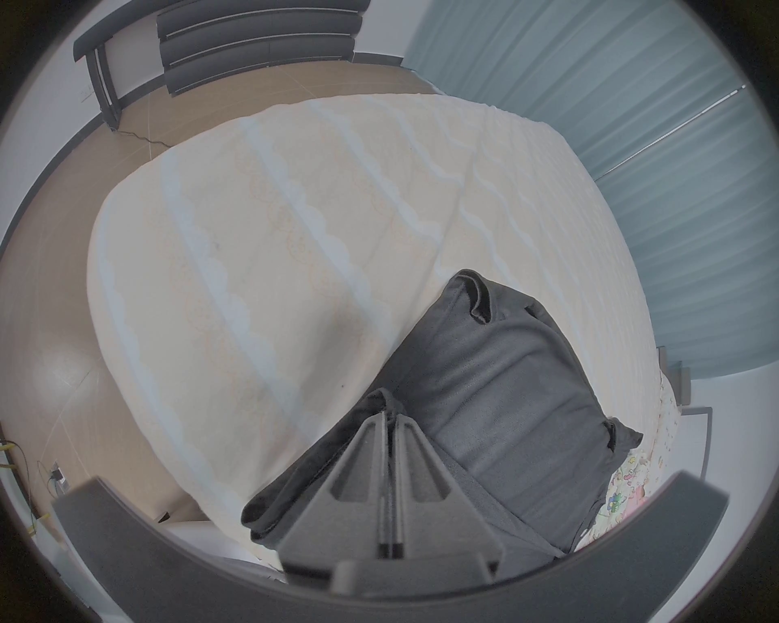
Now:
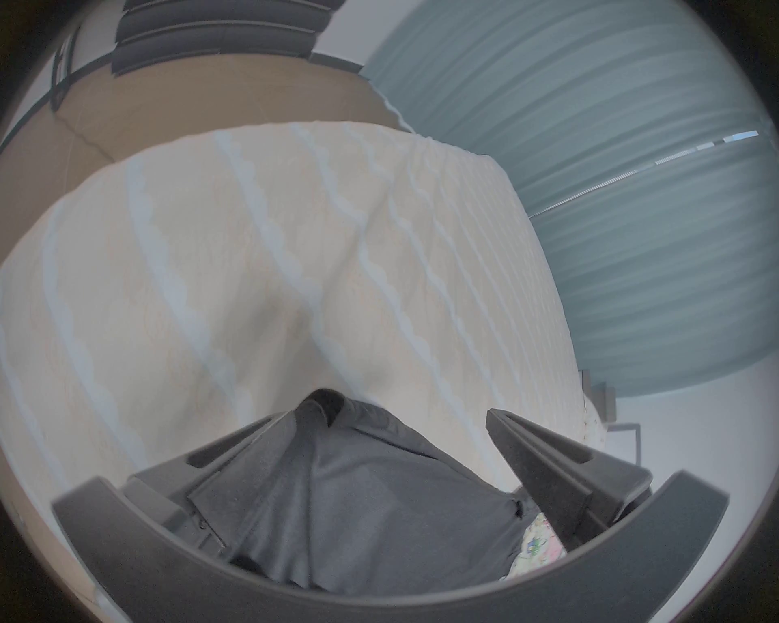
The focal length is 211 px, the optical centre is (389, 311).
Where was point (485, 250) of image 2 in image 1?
[558, 192]
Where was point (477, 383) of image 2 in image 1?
[570, 285]
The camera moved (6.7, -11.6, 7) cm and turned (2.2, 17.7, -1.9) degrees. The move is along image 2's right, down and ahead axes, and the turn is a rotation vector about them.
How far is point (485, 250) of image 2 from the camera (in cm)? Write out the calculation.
In image 1: (558, 192)
Lens distortion: too large to triangulate
Depth by eye ≈ 37.5 cm
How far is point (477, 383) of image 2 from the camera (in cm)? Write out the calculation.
In image 1: (570, 285)
Lens distortion: too large to triangulate
Depth by eye ≈ 25.9 cm
